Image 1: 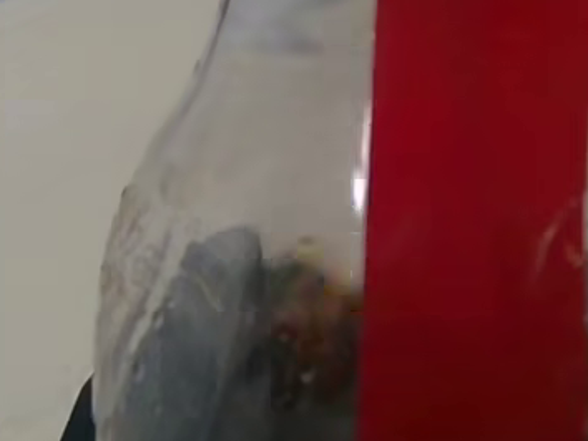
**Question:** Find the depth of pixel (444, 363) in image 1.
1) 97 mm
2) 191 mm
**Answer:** 1)

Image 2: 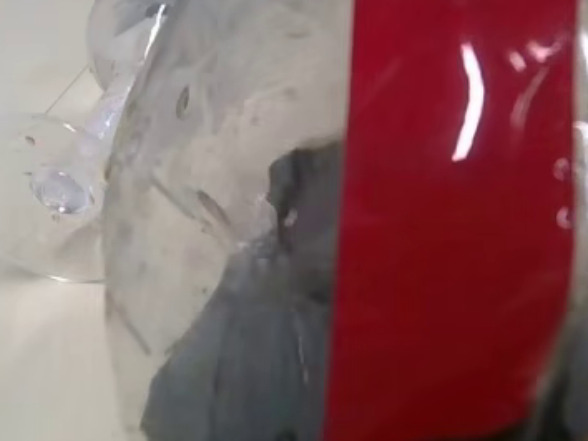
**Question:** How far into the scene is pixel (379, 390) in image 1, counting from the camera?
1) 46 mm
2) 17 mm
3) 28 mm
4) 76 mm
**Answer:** 4)

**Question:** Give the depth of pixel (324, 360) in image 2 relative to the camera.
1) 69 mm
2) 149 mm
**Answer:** 1)

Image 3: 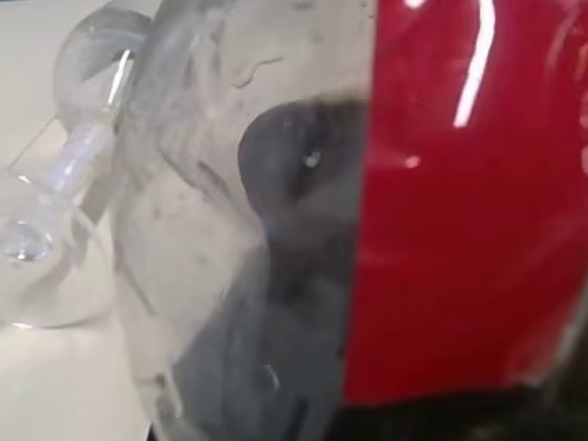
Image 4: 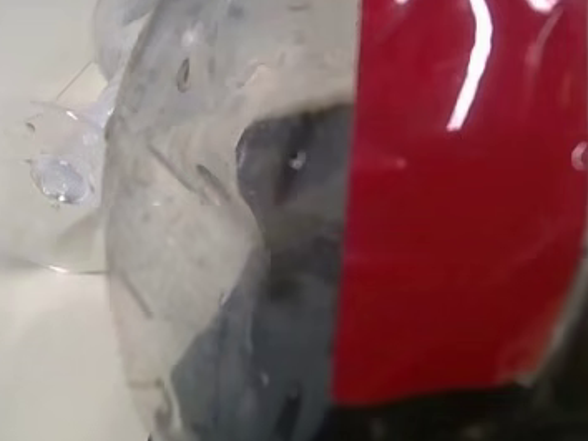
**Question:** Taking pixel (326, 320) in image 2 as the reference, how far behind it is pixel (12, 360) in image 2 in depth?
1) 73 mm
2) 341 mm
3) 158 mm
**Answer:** 3)

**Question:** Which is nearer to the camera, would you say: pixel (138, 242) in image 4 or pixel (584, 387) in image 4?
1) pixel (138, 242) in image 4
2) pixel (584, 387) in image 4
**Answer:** 2)

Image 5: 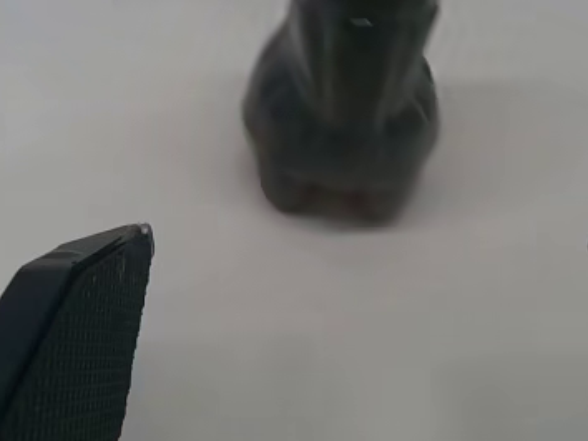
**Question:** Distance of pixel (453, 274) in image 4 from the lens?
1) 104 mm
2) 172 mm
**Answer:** 1)

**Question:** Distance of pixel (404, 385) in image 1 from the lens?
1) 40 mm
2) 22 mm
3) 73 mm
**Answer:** 3)

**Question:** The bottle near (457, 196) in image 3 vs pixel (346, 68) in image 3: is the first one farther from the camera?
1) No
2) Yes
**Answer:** 1)

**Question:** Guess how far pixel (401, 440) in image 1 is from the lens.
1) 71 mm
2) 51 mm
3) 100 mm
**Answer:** 1)

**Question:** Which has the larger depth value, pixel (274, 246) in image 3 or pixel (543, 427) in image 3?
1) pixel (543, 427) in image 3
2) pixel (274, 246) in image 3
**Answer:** 2)

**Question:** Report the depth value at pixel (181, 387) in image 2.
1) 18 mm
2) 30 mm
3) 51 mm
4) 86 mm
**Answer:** 4)

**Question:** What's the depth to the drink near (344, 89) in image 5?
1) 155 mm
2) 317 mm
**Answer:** 1)

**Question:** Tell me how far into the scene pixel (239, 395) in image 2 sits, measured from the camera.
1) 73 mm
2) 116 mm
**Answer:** 1)

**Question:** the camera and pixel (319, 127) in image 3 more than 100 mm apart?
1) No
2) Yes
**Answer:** 1)

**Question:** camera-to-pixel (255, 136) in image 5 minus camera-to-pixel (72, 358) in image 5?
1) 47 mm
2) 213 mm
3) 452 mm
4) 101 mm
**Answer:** 4)

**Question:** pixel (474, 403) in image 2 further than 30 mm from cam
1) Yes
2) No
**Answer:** 1)

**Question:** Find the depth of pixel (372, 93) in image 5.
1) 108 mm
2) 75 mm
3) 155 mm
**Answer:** 3)

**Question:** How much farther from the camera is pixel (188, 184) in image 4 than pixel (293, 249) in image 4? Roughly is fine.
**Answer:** 31 mm

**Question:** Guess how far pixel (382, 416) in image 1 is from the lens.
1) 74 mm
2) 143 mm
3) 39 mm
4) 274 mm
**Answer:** 1)

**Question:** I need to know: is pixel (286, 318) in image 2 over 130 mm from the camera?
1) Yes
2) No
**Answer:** 2)

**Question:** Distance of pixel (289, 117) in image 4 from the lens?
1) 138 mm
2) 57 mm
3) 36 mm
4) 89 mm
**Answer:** 1)

